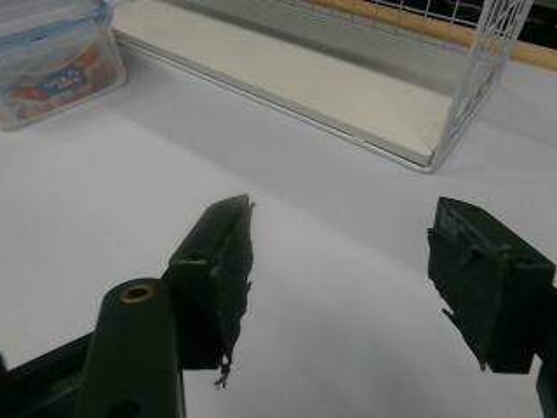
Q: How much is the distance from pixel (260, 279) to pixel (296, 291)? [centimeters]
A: ~2.2 centimeters
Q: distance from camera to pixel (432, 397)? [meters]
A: ~0.171 meters
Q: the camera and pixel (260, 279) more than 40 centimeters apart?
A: No
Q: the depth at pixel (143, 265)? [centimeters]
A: ~22.9 centimeters
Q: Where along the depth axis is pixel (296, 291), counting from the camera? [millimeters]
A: ~212 millimeters
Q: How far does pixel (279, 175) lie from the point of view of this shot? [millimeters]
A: ~273 millimeters
